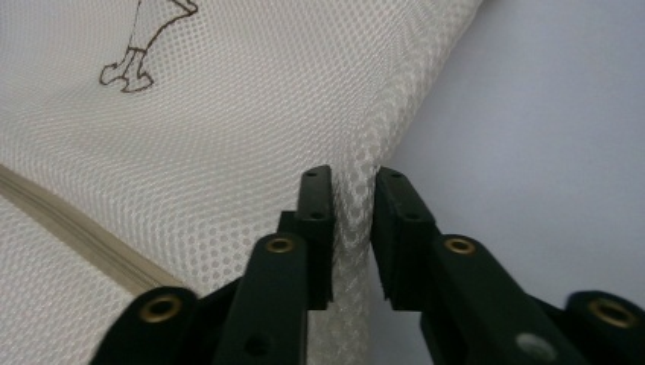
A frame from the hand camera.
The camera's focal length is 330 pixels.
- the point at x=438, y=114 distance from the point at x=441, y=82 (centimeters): 2.1
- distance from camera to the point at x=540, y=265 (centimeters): 12.0
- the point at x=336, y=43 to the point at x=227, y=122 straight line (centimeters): 7.1
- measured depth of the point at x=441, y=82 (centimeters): 16.8
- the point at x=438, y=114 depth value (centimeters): 15.8
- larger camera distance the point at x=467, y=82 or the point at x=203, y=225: point at x=467, y=82
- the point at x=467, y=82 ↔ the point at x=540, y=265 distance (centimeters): 9.2
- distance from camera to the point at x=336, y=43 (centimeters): 16.9
